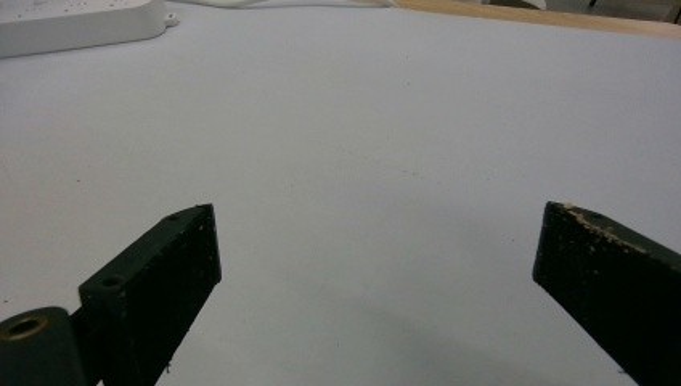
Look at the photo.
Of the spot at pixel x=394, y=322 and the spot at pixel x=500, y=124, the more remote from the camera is the spot at pixel x=500, y=124.
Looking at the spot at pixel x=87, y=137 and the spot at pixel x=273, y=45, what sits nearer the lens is the spot at pixel x=87, y=137.
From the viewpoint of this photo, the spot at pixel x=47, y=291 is 0.159 metres away.
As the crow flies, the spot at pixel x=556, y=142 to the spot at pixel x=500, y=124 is 0.034 metres.
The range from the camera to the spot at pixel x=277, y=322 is 0.144 metres.
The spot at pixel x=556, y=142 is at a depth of 0.210 metres.
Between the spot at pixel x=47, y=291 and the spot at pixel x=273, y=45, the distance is 0.255 metres.
